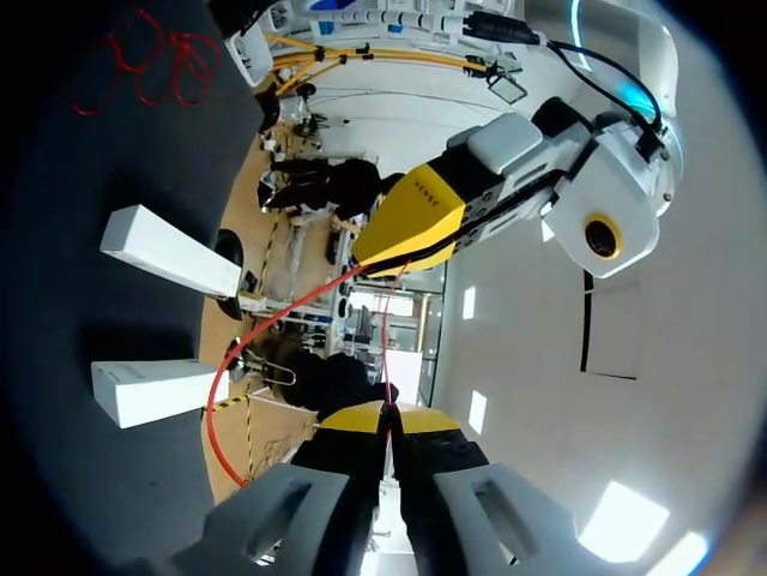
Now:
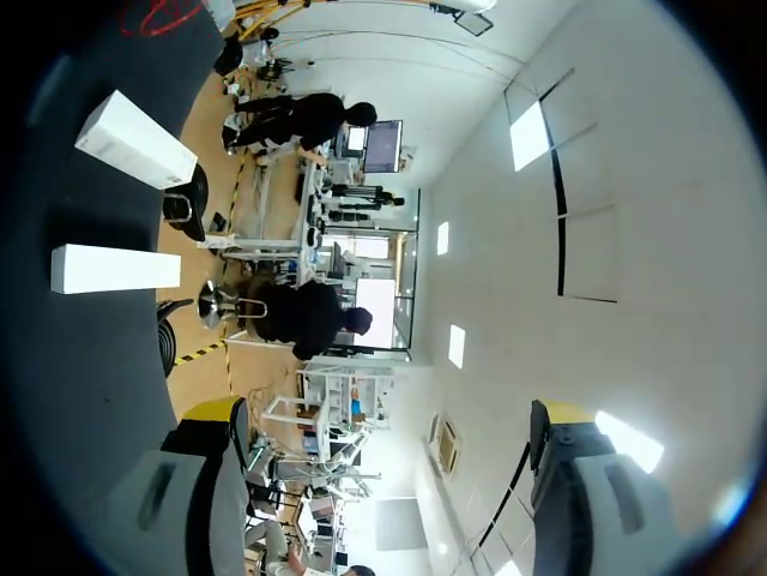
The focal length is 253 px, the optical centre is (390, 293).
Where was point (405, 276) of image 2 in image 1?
[429, 336]
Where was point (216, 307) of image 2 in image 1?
[242, 364]
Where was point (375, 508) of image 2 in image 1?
[378, 560]
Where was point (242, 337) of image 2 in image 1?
[266, 395]
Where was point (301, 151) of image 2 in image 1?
[336, 220]
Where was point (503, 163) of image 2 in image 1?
[532, 233]
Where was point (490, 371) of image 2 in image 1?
[509, 439]
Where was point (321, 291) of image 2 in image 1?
[351, 365]
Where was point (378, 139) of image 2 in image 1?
hidden
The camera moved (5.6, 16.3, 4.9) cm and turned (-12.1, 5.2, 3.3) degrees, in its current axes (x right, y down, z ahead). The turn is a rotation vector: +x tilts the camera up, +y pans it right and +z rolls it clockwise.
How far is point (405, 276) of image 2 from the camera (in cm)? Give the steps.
Same point in image 1: (429, 336)
Lens distortion: small
Without the rotation = (429, 336) rotated by (12.1, -5.2, -3.3) degrees = (406, 280)
Shift in y = 280 - 276 = 4 px, too small to triangulate
Estimated depth ≈ 596.8 cm
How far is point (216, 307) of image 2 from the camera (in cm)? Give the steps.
Same point in image 1: (242, 364)
Lens distortion: too large to triangulate
Estimated depth ≈ 162.3 cm
